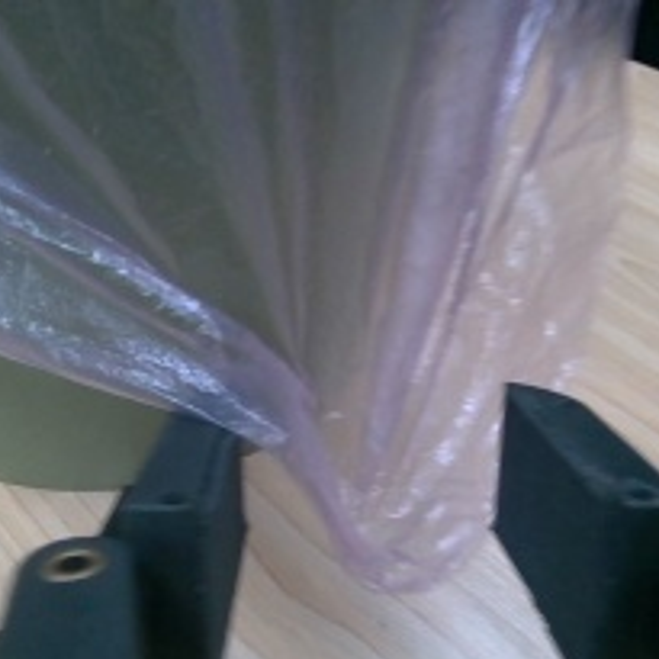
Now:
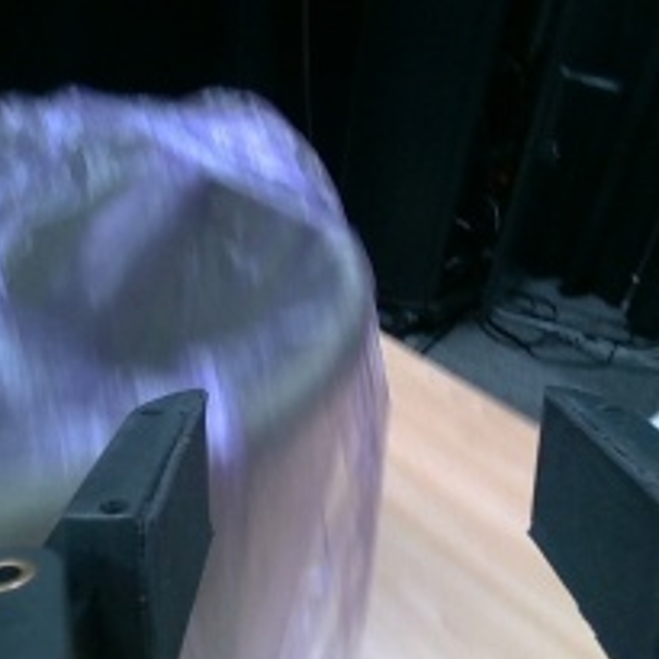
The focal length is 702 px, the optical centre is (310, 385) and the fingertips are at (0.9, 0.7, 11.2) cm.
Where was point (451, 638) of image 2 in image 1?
[641, 279]
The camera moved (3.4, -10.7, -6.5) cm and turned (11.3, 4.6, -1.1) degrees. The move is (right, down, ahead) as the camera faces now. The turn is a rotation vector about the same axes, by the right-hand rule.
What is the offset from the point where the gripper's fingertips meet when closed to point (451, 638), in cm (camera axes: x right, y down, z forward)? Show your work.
Match in image 1: (641, 279)
Lens distortion: small
With the camera's turn undone = (641, 279) rotated by (-11.3, -4.6, 1.1) degrees = (572, 425)
Disparity in y = 425 − 638 = -213 px
Pixels from centre = 425 − 385 = 40 px
Depth = (focal length × move down − pixels from centre × move ahead) ÷ disparity = (702 × (-10.7) − 40 × (-6.5)) ÷ (-213) = (-7511.4 − (-260)) ÷ (-213) = -7251.4 ÷ (-213) = 34.0 cm
Right of the camera = (x − centre x) × depth ÷ focal length = (451 − 310) × 34.0 ÷ 702 = 6.8 cm
Down from the camera = (y − centre y) × depth ÷ focal length = (638 − 385) × 34.0 ÷ 702 = 12.3 cm
From the fingertips = (right, down, depth) − fingertips = (6.8, 12.3, 34.0) − (0.9, 0.7, 11.2) = (5.9, 11.6, 22.8) cm
Between the fingers? no
